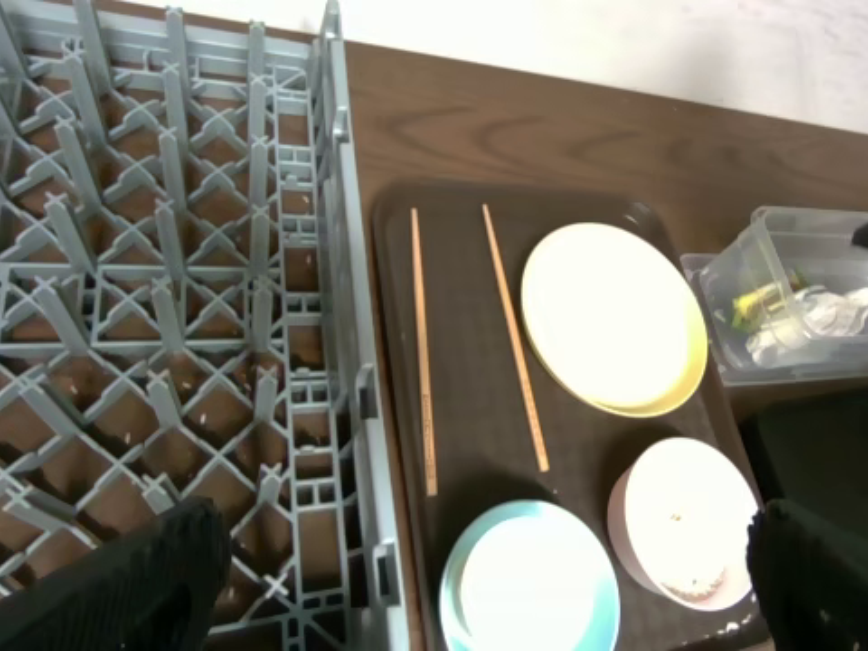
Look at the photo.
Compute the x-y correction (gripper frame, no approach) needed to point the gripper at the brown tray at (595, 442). To line the gripper up with the brown tray at (595, 442) in its own frame, it should move 92 mm to the right and 220 mm down.
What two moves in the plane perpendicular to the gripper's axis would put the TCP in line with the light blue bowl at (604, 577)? You'd move 81 mm to the right and 245 mm down.
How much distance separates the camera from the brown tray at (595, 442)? 474 mm from the camera.
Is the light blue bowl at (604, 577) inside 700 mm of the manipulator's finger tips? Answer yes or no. Yes.
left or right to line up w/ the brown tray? My answer: right.
